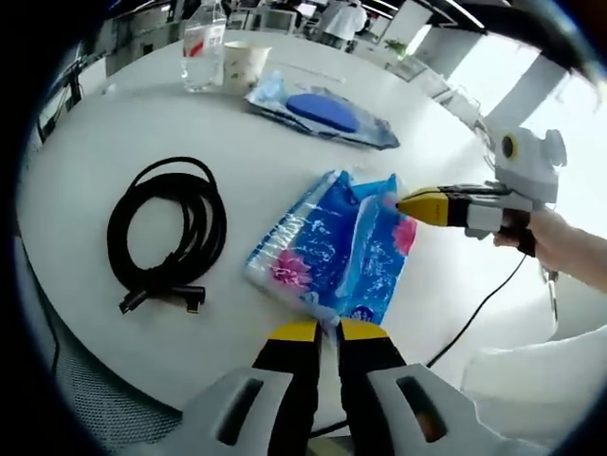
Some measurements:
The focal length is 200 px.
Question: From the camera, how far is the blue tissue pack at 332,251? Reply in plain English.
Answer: Roughly 149 millimetres from the viewpoint.

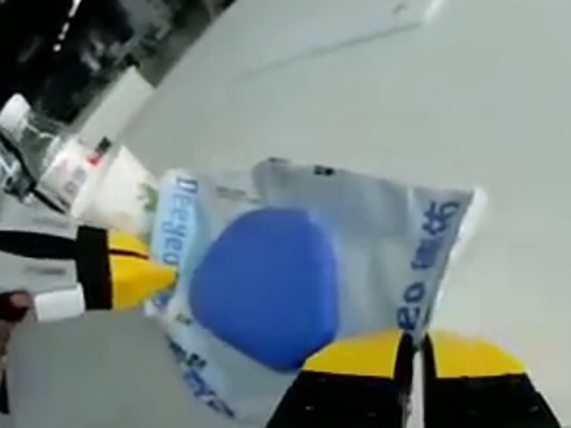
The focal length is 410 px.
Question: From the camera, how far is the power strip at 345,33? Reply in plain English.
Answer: Roughly 347 millimetres from the viewpoint.

